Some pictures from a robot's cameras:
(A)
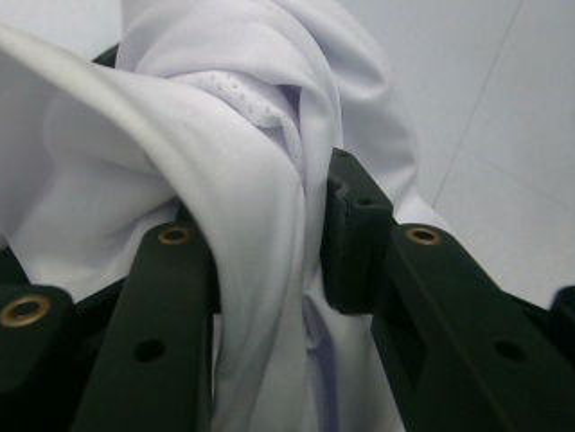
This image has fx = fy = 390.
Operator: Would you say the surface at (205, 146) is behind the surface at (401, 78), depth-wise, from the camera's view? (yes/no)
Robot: no
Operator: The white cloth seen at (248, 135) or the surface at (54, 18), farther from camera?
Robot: surface at (54, 18)
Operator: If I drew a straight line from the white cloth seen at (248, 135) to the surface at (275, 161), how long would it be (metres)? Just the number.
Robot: 0.008
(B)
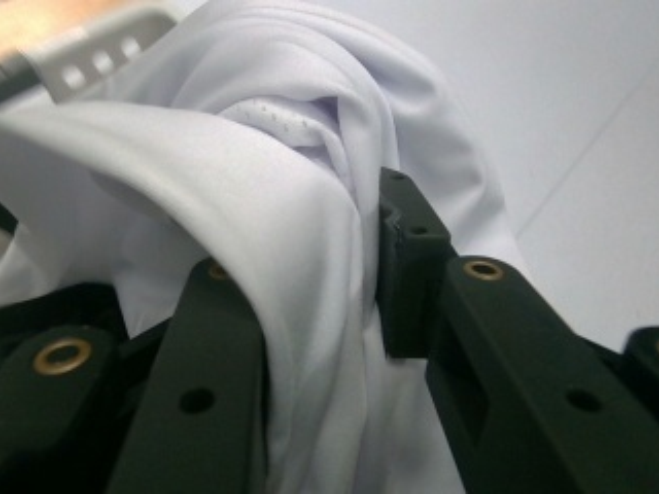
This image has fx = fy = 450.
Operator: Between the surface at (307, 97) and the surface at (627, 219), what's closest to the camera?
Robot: surface at (307, 97)
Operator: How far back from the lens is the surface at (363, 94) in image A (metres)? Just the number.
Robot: 0.137
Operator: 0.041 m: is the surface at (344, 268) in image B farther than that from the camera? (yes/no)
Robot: yes
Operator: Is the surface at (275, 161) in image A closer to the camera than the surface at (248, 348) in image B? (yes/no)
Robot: no
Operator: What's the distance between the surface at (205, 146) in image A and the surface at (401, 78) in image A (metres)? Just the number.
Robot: 0.203
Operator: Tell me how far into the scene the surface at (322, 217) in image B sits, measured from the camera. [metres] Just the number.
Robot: 0.087
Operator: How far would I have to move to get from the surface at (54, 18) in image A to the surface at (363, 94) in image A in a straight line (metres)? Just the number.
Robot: 0.198
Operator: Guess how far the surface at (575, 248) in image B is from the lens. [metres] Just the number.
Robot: 0.275
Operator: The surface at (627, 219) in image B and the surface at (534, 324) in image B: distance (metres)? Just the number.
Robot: 0.273
